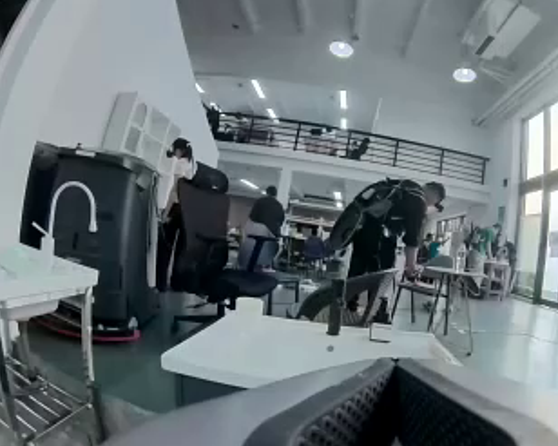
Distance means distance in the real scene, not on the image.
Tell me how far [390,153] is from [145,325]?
19.886 ft

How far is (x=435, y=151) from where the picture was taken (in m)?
5.816

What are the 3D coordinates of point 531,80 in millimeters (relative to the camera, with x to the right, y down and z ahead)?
(4641, -2981, 3460)

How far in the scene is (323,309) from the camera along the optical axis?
1.124 m

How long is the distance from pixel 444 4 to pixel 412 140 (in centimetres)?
320.0

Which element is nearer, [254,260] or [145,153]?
[254,260]

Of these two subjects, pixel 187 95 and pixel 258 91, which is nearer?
pixel 187 95

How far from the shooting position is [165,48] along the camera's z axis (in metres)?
3.171

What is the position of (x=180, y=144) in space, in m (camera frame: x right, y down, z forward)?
(-0.978, -0.745, 2.760)

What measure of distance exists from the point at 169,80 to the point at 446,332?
4.254 meters

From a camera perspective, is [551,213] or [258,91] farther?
[258,91]

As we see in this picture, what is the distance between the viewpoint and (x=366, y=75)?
19.976 ft

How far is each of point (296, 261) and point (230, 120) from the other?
13.405ft

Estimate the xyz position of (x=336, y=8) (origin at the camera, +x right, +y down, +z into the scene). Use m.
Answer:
(0.917, -4.942, 5.383)

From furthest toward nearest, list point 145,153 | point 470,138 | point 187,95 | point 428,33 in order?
1. point 470,138
2. point 428,33
3. point 187,95
4. point 145,153

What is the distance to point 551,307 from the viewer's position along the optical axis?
303.9cm

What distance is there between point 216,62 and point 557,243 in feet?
29.158

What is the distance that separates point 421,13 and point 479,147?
3549 mm

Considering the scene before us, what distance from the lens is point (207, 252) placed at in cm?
157.3

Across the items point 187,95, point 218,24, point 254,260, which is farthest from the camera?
point 218,24

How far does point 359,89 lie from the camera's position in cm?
621.6

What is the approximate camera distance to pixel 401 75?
585.0cm

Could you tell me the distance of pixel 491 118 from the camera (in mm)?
5163
